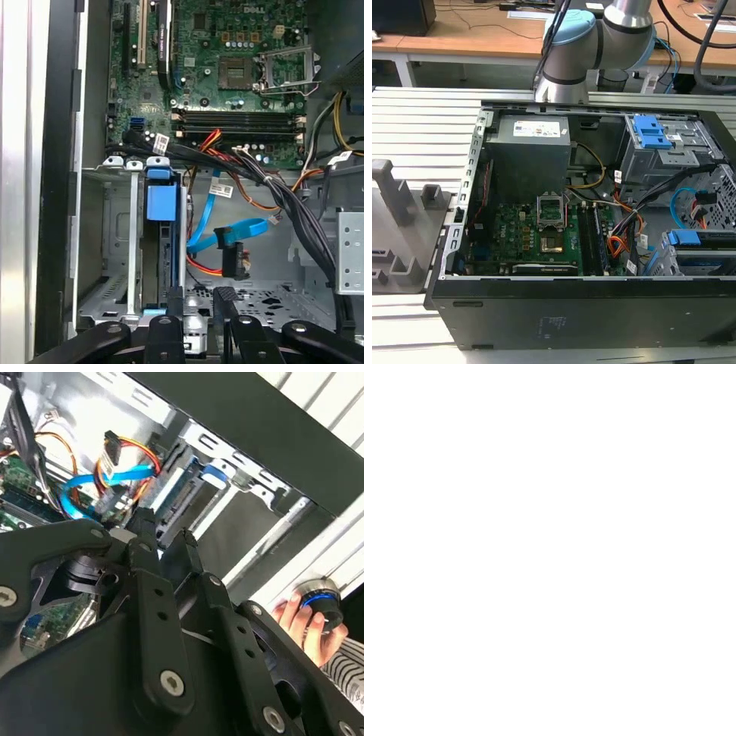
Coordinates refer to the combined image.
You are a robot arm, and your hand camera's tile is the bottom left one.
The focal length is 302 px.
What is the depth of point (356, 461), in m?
0.181
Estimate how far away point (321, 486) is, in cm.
18.9
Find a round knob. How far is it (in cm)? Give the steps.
Position in the image: (321, 600)
Opposite edges: (313, 579), (328, 633)
Span in the image = √((328 − 313)² + (633 − 579)²) = 56 px
True span ≈ 8.2 cm
Distance from the camera = focal length × true span ÷ span in the image = 302 × 8.2 ÷ 56 = 44.2 cm
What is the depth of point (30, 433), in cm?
22.4
